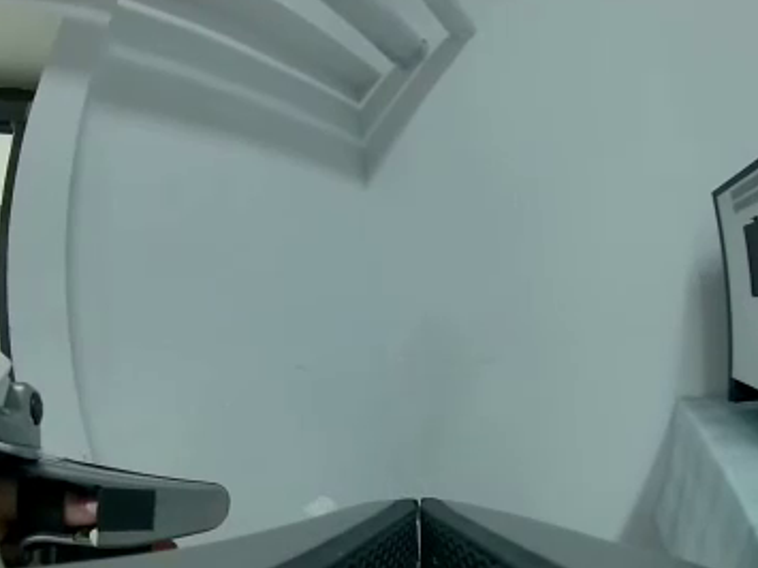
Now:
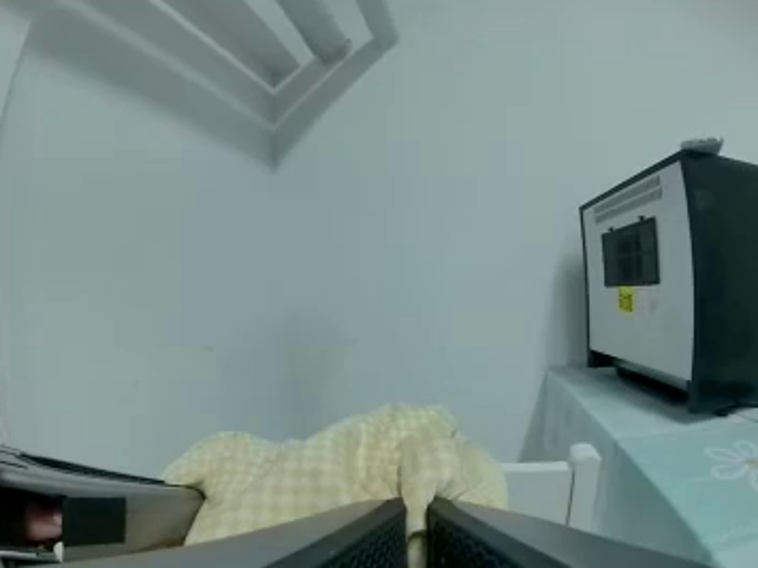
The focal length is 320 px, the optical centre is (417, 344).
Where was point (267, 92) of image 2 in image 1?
[352, 107]
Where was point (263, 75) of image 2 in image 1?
[346, 91]
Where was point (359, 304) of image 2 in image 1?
[458, 320]
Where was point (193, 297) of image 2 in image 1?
[283, 318]
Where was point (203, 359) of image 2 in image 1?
[294, 379]
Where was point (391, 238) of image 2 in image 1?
[490, 246]
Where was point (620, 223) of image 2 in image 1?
out of view
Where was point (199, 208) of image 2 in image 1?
[288, 230]
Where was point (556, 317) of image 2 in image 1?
[689, 334]
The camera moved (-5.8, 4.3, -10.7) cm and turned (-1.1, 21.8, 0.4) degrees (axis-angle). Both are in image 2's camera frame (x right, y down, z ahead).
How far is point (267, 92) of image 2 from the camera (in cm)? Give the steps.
Same point in image 1: (352, 107)
Lens distortion: too large to triangulate
Depth by eye ≈ 104.0 cm
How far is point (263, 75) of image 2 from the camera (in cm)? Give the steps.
Same point in image 1: (346, 91)
Lens distortion: too large to triangulate
Depth by eye ≈ 99.4 cm
